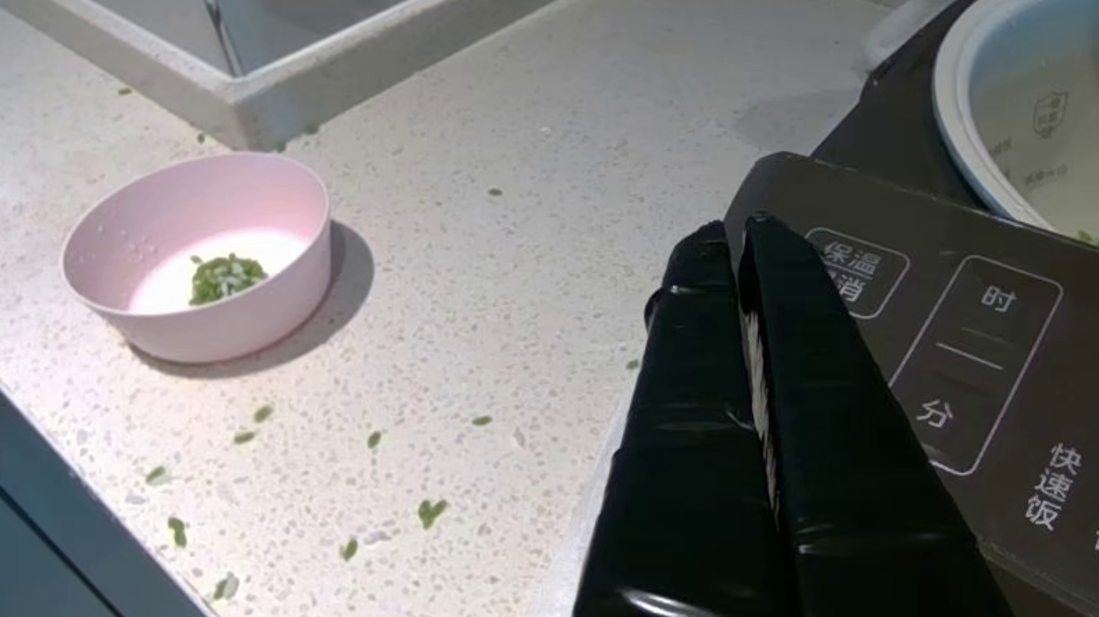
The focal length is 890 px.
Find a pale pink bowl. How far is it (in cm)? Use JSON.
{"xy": [237, 203], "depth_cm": 46.8}
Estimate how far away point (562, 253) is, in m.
0.473
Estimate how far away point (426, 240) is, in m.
0.482
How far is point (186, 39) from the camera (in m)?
0.531
